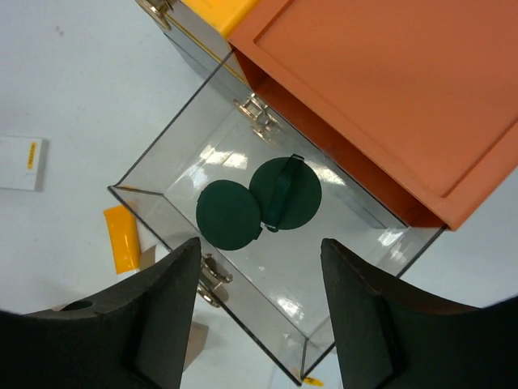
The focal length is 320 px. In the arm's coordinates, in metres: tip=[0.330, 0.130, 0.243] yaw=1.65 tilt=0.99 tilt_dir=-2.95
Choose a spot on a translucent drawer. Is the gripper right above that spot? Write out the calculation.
Translucent drawer: pixel (273, 295)
Where the gripper would land: (294, 243)
Error right in the picture ≈ -0.027 m
Error up in the picture ≈ -0.063 m
Picture right, in the arm's axes = (cos(yaw), sin(yaw)) = (cos(1.65), sin(1.65)) = (-0.079, 0.997)
Picture up, in the arm's axes = (-sin(yaw), cos(yaw)) = (-0.997, -0.079)
Move = error right * picture right + error up * picture up = -0.027 * (-0.079, 0.997) + (-0.063) * (-0.997, -0.079) = (0.065, -0.022) m
Target = tip + move = (0.330, 0.130) + (0.065, -0.022) = (0.395, 0.108) m
Length of the move = sqrt(0.065^2 + (-0.022)^2) = 0.069 m
Lined up (within 0.02 m)? 0.069 >= 0.02, so no
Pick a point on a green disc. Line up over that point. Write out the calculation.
Green disc: pixel (227, 210)
Where the gripper would land: (294, 243)
Error right in the picture ≈ -0.038 m
Error up in the picture ≈ 0.026 m
Picture right, in the arm's axes = (cos(yaw), sin(yaw)) = (cos(1.65), sin(1.65)) = (-0.079, 0.997)
Picture up, in the arm's axes = (-sin(yaw), cos(yaw)) = (-0.997, -0.079)
Move = error right * picture right + error up * picture up = -0.038 * (-0.079, 0.997) + 0.026 * (-0.997, -0.079) = (-0.023, -0.040) m
Target = tip + move = (0.330, 0.130) + (-0.023, -0.040) = (0.307, 0.090) m
Length of the move = sqrt((-0.023)^2 + (-0.040)^2) = 0.046 m
Lined up before the move (within 0.02 m)? 0.046 >= 0.02, so no
